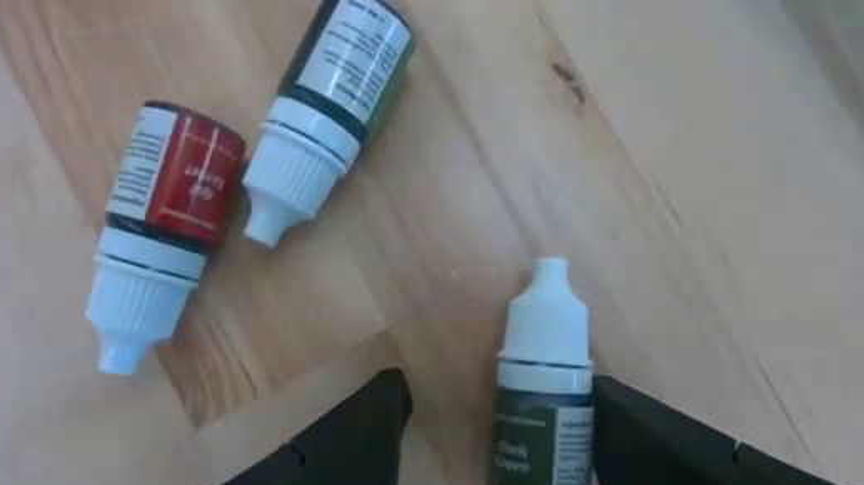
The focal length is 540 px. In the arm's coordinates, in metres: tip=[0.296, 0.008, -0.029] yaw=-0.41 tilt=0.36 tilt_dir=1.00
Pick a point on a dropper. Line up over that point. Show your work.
Dropper: at (544, 400)
Where the gripper would land: (493, 395)
Offset right in the image ≈ 0.005 m
Offset up in the image ≈ 0.003 m
Image right, in the arm's axes = (cos(yaw), sin(yaw)) = (cos(-0.41), sin(-0.41)) = (0.917, -0.399)
Image up, in the arm's axes = (-sin(yaw), cos(yaw)) = (0.399, 0.917)
Move = offset right · image right + offset up · image up = 0.005 · (0.917, -0.399) + 0.003 · (0.399, 0.917) = (0.006, 0.001) m
New position = tip + move = (0.296, 0.008) + (0.006, 0.001) = (0.302, 0.009) m
Distance to move = √(0.006² + 0.001²) = 0.006 m
Lined up before the move (within 0.02 m)? 0.006 < 0.02, so yes
